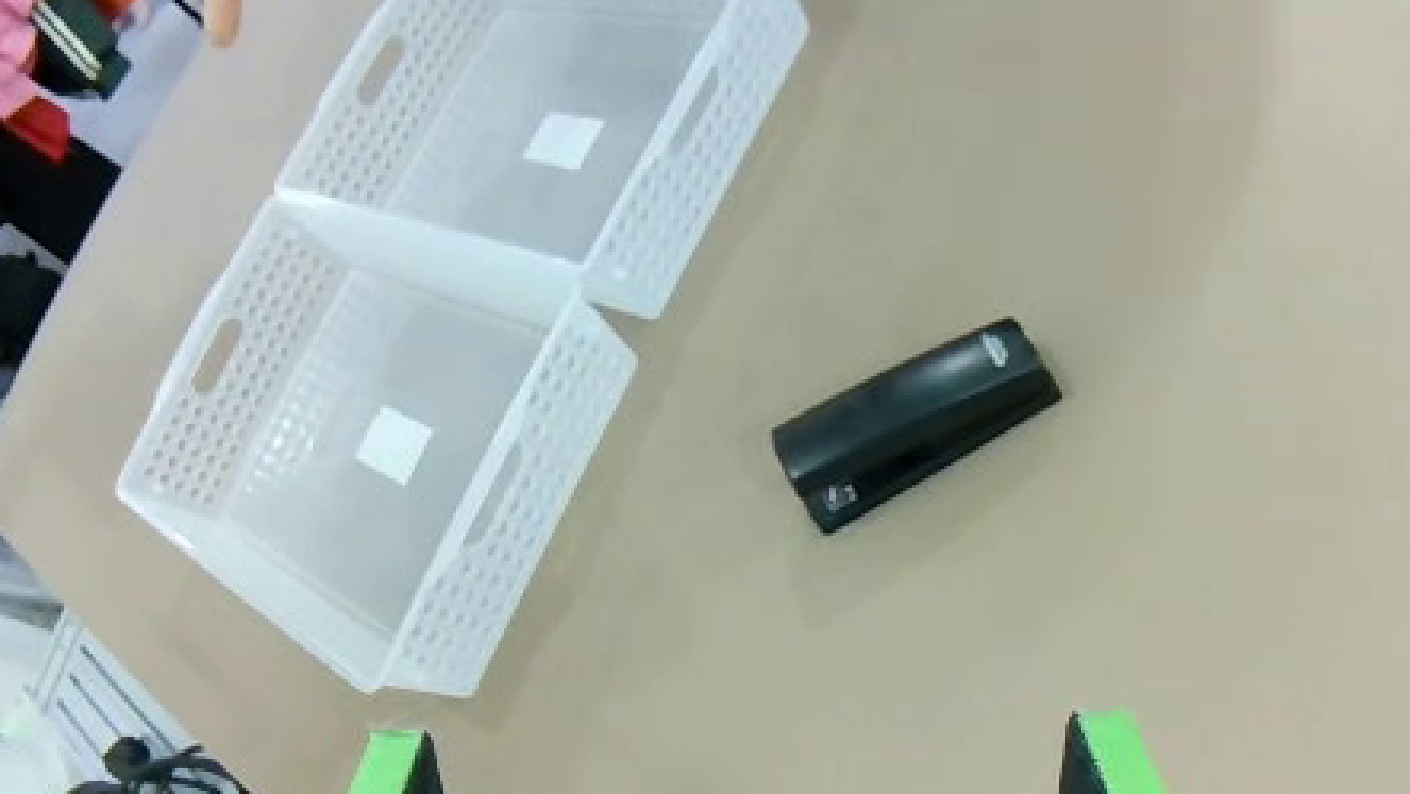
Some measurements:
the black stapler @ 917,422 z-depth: 46 cm.
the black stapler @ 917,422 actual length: 11 cm.
